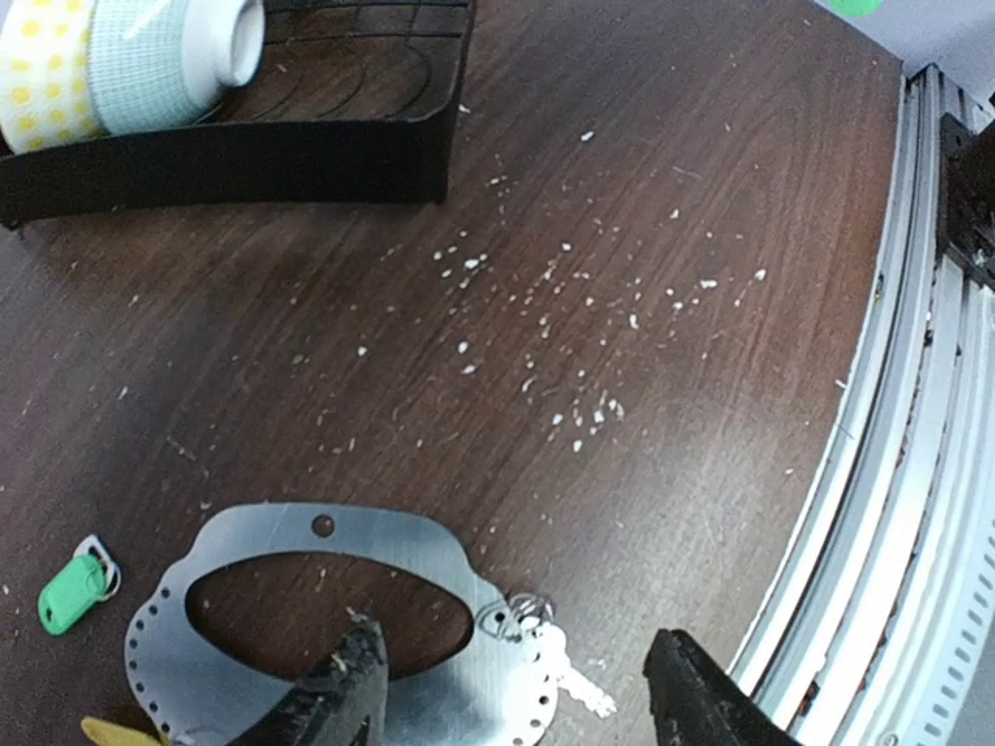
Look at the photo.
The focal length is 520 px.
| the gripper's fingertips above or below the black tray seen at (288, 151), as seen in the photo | below |
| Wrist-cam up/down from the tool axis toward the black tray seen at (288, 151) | up |
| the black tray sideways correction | 8.8 cm left |
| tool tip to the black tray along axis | 13.0 cm |
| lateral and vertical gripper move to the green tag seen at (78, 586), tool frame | 18.9 cm left, 5.9 cm down |
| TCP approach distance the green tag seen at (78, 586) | 4.4 cm |
